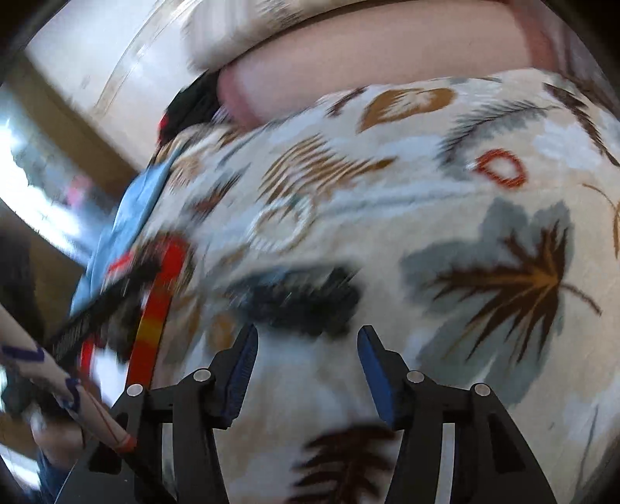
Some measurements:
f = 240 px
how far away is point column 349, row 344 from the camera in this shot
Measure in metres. 0.139 m
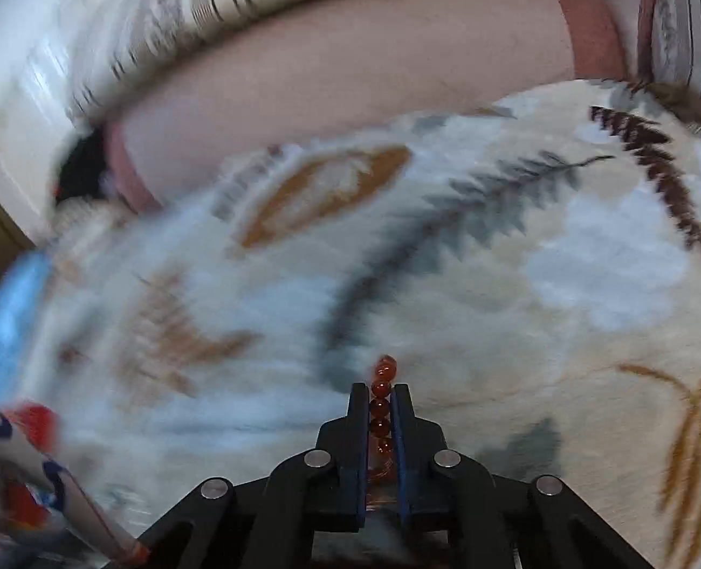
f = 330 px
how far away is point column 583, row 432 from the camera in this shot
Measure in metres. 0.095 m
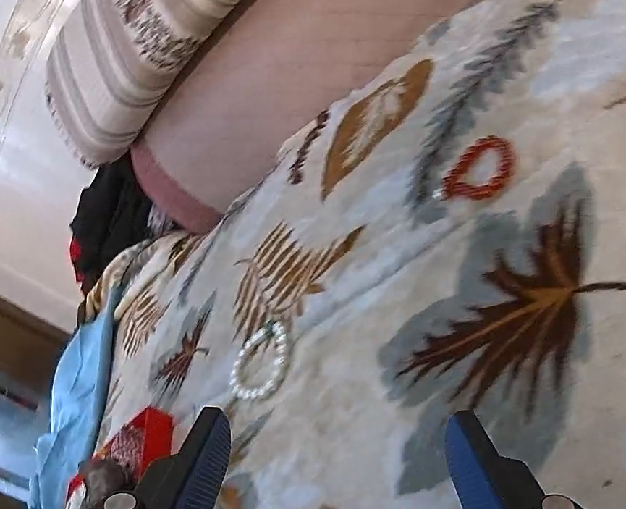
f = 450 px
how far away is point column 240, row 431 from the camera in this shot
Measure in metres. 0.312 m
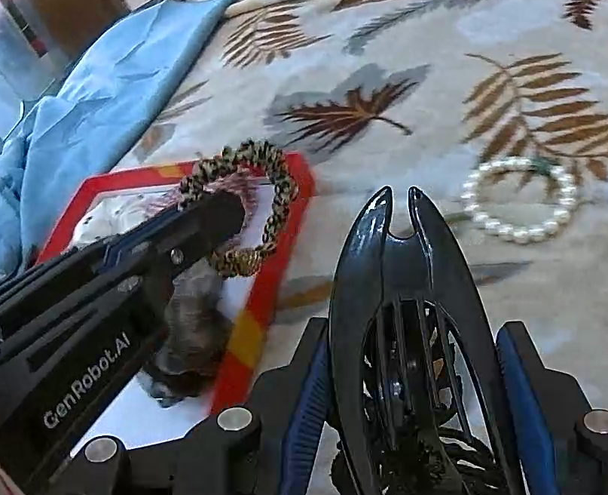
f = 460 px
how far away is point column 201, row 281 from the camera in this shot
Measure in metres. 0.246 m
